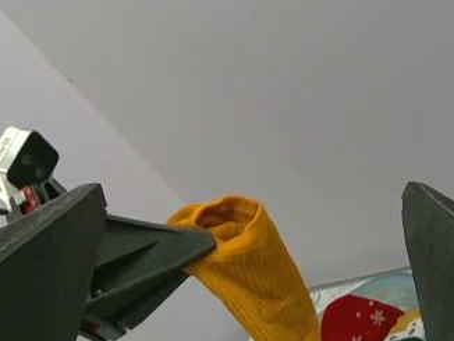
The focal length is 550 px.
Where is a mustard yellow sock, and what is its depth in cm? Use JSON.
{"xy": [251, 273], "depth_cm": 33.3}
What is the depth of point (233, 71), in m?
0.720
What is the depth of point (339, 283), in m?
0.851
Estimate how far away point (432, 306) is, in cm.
12.4
